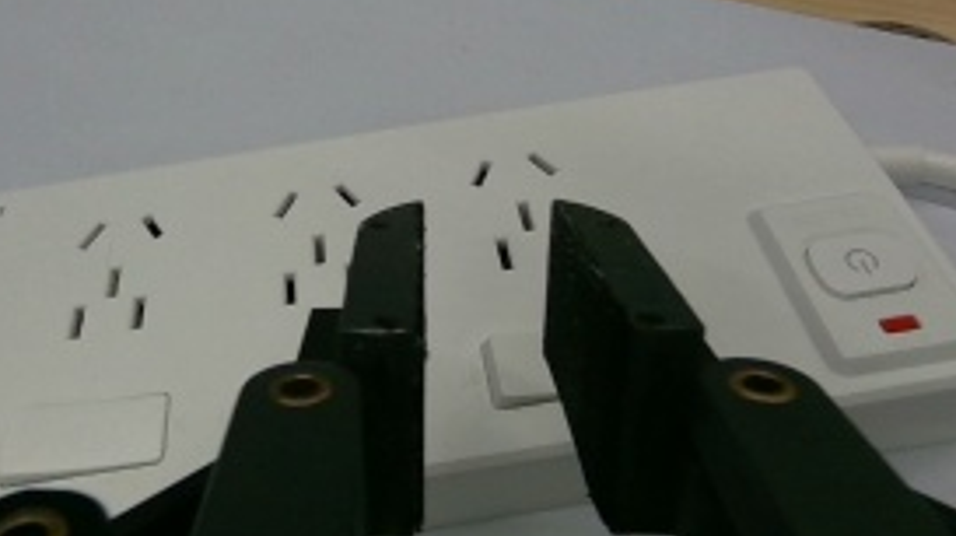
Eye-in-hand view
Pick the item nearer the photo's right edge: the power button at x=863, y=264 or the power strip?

The power button.

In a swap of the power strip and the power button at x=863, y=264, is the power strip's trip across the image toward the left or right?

Right.

